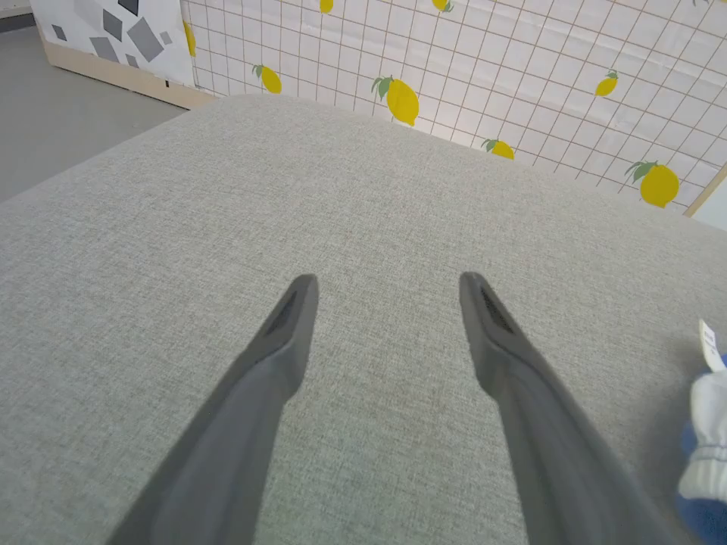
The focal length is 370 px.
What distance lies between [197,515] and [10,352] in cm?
15.4

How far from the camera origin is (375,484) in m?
0.13

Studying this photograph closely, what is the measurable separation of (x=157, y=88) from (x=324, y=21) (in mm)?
547

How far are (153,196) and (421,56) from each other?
69.2 centimetres

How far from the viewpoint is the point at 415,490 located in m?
0.13

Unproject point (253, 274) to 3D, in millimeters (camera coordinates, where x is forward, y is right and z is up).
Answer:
(194, -57, -1)

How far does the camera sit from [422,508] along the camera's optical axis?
129 millimetres

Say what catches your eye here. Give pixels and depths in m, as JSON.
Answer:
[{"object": "lemon-patterned panel", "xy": [497, 67], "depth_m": 0.707}]

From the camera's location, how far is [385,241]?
222 millimetres

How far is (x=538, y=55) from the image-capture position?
0.67m

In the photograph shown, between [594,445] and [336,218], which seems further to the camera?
[336,218]

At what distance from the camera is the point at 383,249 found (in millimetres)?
217

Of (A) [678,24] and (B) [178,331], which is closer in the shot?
(B) [178,331]

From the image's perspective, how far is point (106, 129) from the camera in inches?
36.06

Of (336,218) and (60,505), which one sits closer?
(60,505)

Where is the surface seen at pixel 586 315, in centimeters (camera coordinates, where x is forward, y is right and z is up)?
(19.9, 12.2, -2.3)

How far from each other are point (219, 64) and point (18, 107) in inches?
21.85

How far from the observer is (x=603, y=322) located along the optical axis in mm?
196
